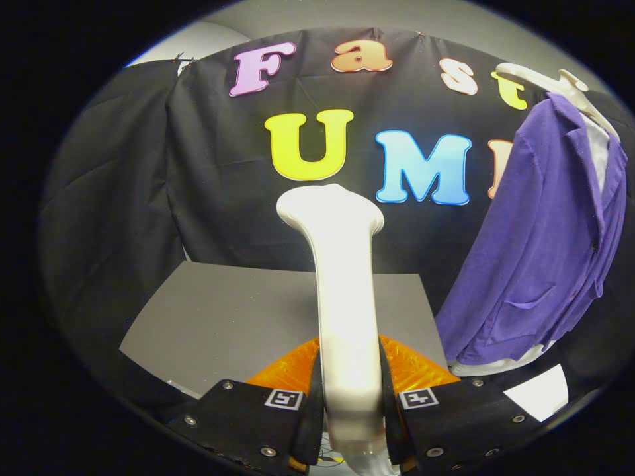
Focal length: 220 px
range to point (303,164) (meters): 0.72
measured depth of point (249,326) (meters): 0.30
Euclidean distance point (303,164) to point (418,246) (meters): 0.56
point (188,158) range from camera (meters): 0.72
point (276,164) depth (meters): 0.73
depth to point (295,259) (meters): 0.88
